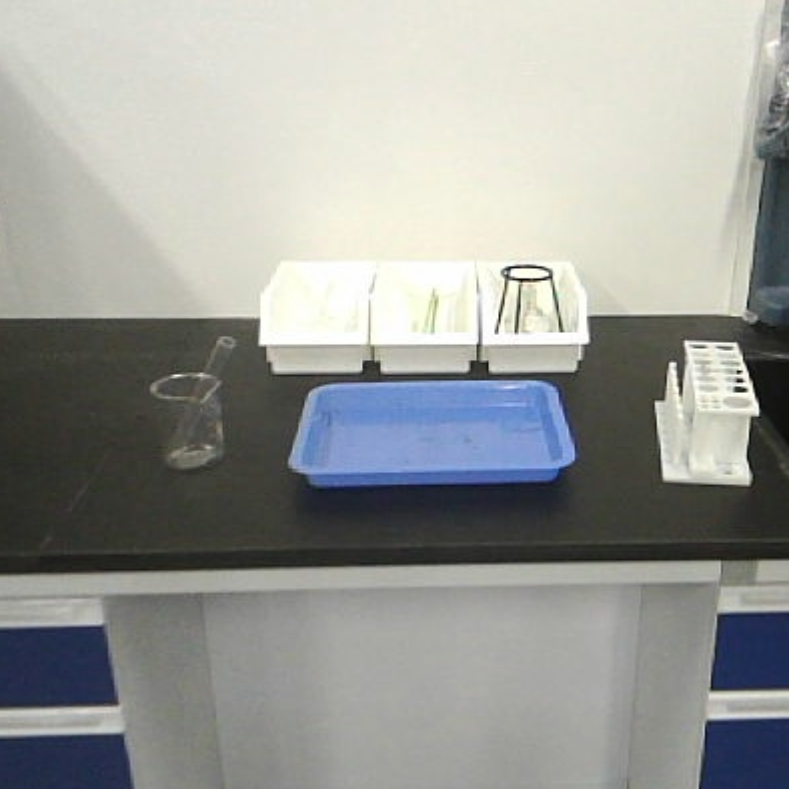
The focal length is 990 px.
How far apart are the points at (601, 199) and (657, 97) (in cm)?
18.0
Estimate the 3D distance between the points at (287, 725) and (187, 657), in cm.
33.3
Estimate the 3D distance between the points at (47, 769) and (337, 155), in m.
1.007
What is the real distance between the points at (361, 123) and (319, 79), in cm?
9.2
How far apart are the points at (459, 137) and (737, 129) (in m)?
0.452
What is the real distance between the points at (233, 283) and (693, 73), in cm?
82.8
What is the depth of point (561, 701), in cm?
160.9
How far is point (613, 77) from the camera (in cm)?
156.8
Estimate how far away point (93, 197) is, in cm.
163.6
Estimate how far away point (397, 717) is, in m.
1.616
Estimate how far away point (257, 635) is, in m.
1.537
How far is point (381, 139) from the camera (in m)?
1.593
